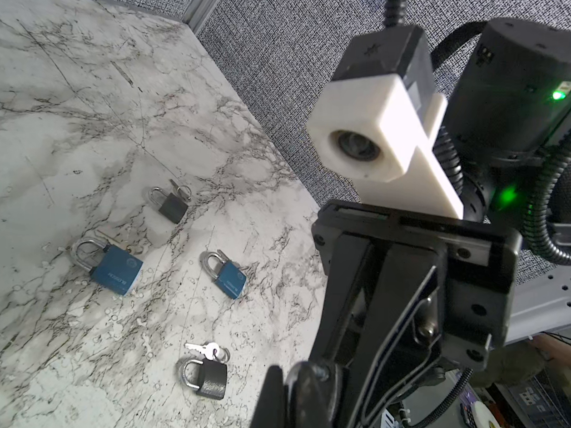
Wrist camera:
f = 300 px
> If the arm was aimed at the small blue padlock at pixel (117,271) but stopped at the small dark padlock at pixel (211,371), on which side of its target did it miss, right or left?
right
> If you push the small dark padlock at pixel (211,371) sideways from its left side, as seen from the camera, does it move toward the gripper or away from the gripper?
toward the gripper
